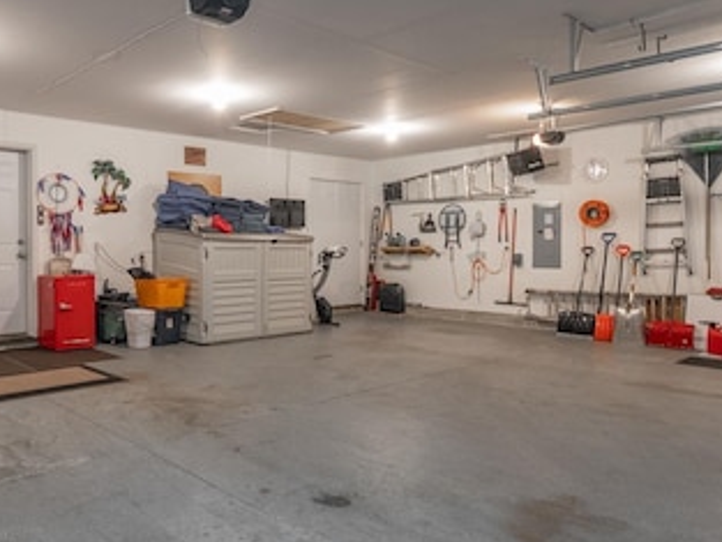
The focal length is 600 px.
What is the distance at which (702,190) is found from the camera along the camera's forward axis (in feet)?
25.0

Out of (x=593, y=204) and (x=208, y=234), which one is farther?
(x=593, y=204)

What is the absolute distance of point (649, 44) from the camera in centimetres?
487

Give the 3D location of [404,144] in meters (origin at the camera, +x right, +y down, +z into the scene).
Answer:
(0.56, -1.90, 9.03)

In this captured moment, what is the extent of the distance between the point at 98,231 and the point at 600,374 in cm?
561

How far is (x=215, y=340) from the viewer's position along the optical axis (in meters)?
6.82

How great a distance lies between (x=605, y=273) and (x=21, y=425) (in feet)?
23.4

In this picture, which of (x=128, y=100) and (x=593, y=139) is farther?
(x=593, y=139)

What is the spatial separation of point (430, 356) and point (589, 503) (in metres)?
3.58

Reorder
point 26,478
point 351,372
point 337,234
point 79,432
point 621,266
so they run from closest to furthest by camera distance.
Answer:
point 26,478 < point 79,432 < point 351,372 < point 621,266 < point 337,234

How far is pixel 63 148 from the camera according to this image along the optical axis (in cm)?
654

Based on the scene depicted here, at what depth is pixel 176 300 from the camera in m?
6.69

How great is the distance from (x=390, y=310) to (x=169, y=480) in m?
7.48

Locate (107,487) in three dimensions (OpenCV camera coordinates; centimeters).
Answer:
(-121, 103, 268)

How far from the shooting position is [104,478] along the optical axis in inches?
110

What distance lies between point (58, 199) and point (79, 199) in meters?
0.26

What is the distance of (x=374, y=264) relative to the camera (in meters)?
10.6

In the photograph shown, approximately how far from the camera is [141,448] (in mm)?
3228

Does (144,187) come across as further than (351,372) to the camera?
Yes

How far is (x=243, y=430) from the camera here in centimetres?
366

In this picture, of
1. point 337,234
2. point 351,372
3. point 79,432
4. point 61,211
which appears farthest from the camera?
point 337,234

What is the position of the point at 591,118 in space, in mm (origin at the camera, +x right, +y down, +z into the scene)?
(2627, -1822, 7597)

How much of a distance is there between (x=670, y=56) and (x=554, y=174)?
4.38 metres
